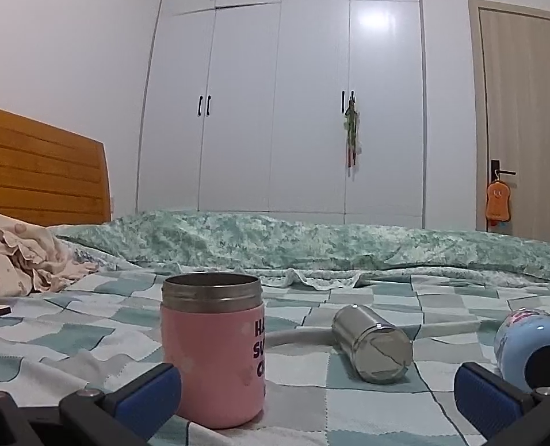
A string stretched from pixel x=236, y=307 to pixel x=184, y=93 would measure 2.48 meters.
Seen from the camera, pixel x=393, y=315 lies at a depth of 0.69 meters.
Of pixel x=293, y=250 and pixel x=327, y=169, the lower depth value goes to pixel x=293, y=250.
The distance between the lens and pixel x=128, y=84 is 2.40 meters.
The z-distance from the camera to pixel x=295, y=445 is 0.26 meters.
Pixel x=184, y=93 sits 2.55 meters from the camera.
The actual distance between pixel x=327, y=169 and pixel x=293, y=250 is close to 1.19 meters.
